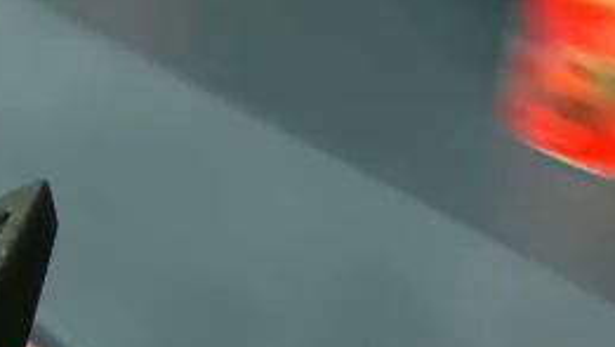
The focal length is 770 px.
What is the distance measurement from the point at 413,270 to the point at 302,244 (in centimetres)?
4.1

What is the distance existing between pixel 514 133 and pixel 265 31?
0.435ft

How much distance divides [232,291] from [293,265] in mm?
24

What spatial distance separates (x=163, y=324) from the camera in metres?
0.254

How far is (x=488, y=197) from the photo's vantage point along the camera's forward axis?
0.993 feet

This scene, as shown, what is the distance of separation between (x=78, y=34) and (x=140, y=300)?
17.4 centimetres

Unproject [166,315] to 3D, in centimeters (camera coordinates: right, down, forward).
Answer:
(-4.7, 4.7, 25.8)

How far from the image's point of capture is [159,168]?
31.1 centimetres

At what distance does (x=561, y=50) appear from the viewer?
0.303 metres

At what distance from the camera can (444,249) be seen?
0.282 m

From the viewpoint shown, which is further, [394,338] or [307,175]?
[307,175]

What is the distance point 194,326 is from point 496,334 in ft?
0.325

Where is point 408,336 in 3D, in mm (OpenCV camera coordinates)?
(33, 53, 253)

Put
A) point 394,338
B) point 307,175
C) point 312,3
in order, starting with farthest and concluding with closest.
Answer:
point 312,3
point 307,175
point 394,338

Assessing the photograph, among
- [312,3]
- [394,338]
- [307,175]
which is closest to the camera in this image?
[394,338]

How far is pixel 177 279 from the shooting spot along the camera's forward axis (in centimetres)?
26.9

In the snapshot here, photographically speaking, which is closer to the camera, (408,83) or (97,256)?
(97,256)

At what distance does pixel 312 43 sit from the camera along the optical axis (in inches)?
15.00

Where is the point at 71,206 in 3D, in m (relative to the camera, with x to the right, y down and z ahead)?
(-0.089, 0.013, 0.295)

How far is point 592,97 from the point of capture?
1.003 ft

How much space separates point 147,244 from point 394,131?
115 millimetres

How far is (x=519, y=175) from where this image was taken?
31.3 cm

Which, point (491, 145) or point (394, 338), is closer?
point (394, 338)
